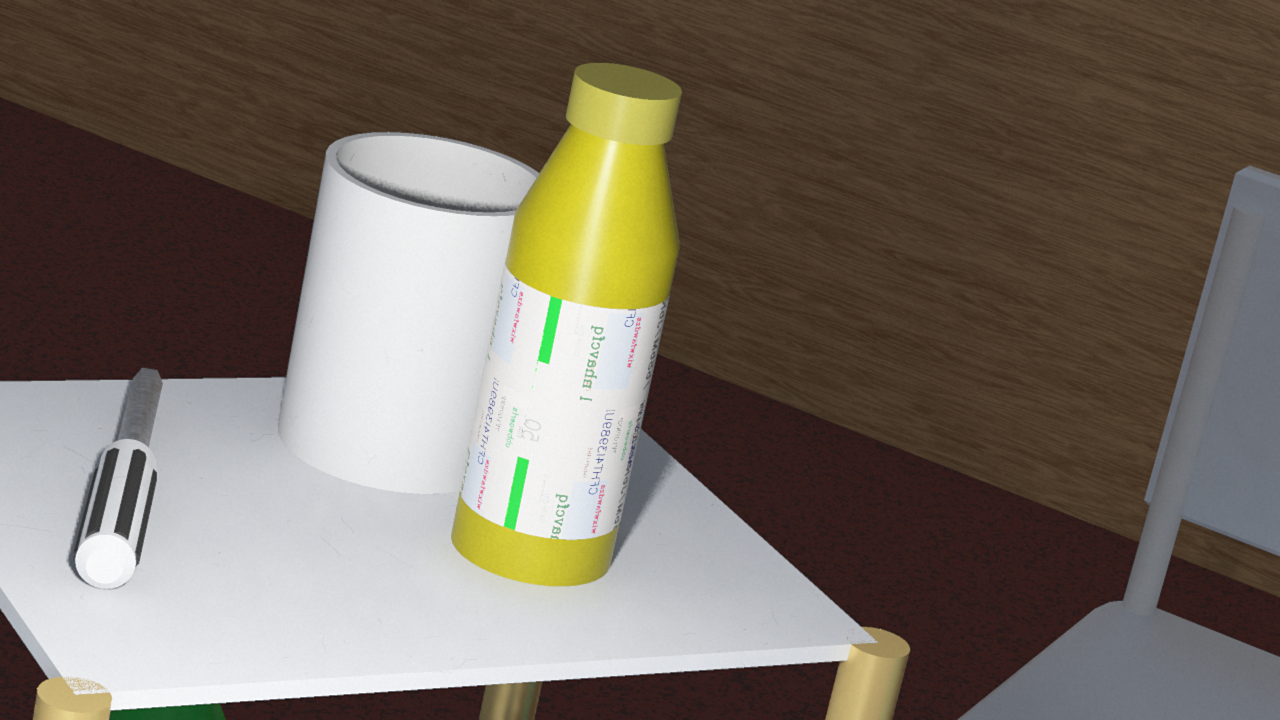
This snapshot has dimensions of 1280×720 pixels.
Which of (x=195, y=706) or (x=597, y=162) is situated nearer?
(x=597, y=162)

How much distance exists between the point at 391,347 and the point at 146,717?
469 millimetres

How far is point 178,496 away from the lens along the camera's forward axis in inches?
37.76

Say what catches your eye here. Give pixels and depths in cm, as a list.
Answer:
- mug [398,308]: 97.2 cm
- bottle [574,338]: 92.5 cm

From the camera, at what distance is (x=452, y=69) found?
451.3 centimetres

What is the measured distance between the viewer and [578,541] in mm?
951

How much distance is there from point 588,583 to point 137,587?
0.439 feet

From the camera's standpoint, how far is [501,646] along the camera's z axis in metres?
0.91

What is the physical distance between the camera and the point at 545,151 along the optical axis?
4.47 meters

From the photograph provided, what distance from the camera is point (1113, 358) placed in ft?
13.62

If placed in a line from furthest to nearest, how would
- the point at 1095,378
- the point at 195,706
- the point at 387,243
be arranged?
the point at 1095,378
the point at 195,706
the point at 387,243

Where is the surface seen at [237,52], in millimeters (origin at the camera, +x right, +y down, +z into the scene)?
(-559, -427, 4675)

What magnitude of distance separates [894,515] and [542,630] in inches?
126.21

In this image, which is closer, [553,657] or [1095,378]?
[553,657]

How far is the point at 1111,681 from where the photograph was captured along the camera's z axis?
2.68 meters

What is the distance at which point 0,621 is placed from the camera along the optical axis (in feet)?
11.12

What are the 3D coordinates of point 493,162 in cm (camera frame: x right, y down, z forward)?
(-4.4, -6.0, 102.0)

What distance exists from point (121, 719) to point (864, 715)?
20.81 inches
